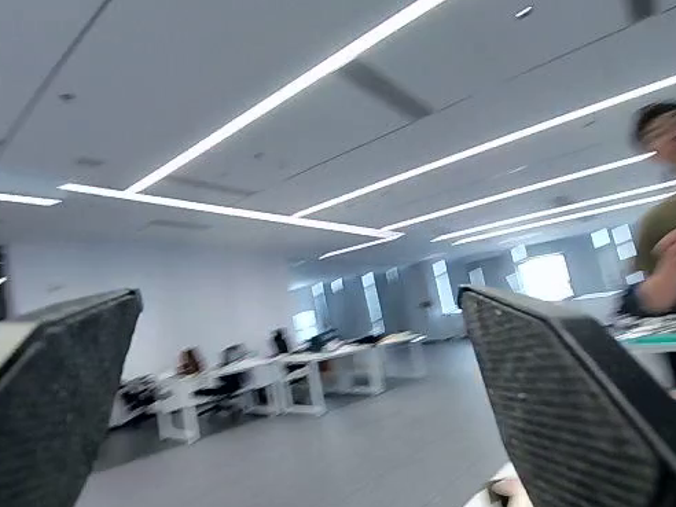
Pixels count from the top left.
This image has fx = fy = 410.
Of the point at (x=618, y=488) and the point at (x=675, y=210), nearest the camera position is the point at (x=618, y=488).
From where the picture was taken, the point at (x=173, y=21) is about 2.198 meters away.
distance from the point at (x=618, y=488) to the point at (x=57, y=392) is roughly 0.098 meters
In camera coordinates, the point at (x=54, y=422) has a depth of 0.075 meters.
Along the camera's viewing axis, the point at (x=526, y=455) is 0.082 meters out.
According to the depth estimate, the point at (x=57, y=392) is 0.075 meters from the camera.
